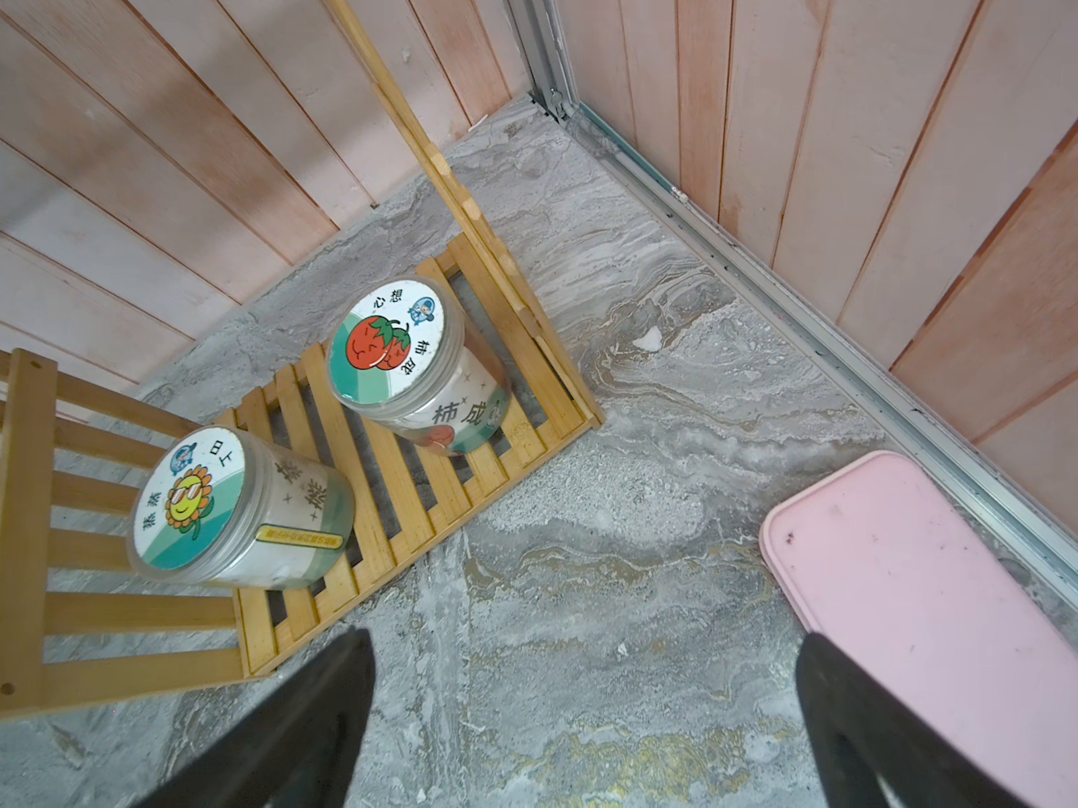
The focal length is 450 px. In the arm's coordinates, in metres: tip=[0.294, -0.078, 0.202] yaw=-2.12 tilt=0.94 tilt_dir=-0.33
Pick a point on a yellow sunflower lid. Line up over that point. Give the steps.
Yellow sunflower lid: at (188, 497)
Going straight down, the gripper lands at: (678, 639)
Gap right in the picture ~ -0.255 m
Gap up in the picture ~ 0.064 m
Picture right, in the arm's axes = (cos(yaw), sin(yaw)) = (cos(-2.12), sin(-2.12)) = (-0.522, -0.853)
Picture up, in the arm's axes = (-sin(yaw), cos(yaw)) = (0.853, -0.522)
Move = gap right * picture right + gap up * picture up = -0.255 * (-0.522, -0.853) + 0.064 * (0.853, -0.522) = (0.188, 0.184) m
Target = tip + move = (0.294, -0.078) + (0.188, 0.184) = (0.482, 0.106) m
Length of the move = sqrt(0.188**2 + 0.184**2) = 0.263 m
Already lined up (within 0.02 m)? 0.263 >= 0.02, so no
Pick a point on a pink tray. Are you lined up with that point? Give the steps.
Pink tray: at (889, 576)
Going straight down, the gripper lands at: (678, 639)
Gap right in the picture ~ 0.109 m
Gap up in the picture ~ 0.029 m
Picture right, in the arm's axes = (cos(yaw), sin(yaw)) = (cos(-2.12), sin(-2.12)) = (-0.522, -0.853)
Picture up, in the arm's axes = (-sin(yaw), cos(yaw)) = (0.853, -0.522)
Move = gap right * picture right + gap up * picture up = 0.109 * (-0.522, -0.853) + 0.029 * (0.853, -0.522) = (-0.032, -0.108) m
Target = tip + move = (0.294, -0.078) + (-0.032, -0.108) = (0.262, -0.186) m
Length of the move = sqrt((-0.032)**2 + (-0.108)**2) = 0.113 m
Lined up (within 0.02 m)? 0.113 >= 0.02, so no
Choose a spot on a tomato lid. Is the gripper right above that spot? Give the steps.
Tomato lid: at (387, 341)
Going straight down, the gripper lands at: (678, 639)
Gap right in the picture ~ -0.144 m
Gap up in the picture ~ 0.145 m
Picture right, in the arm's axes = (cos(yaw), sin(yaw)) = (cos(-2.12), sin(-2.12)) = (-0.522, -0.853)
Picture up, in the arm's axes = (-sin(yaw), cos(yaw)) = (0.853, -0.522)
Move = gap right * picture right + gap up * picture up = -0.144 * (-0.522, -0.853) + 0.145 * (0.853, -0.522) = (0.199, 0.047) m
Target = tip + move = (0.294, -0.078) + (0.199, 0.047) = (0.493, -0.031) m
Length of the move = sqrt(0.199**2 + 0.047**2) = 0.204 m
Lined up (within 0.02 m)? 0.204 >= 0.02, so no
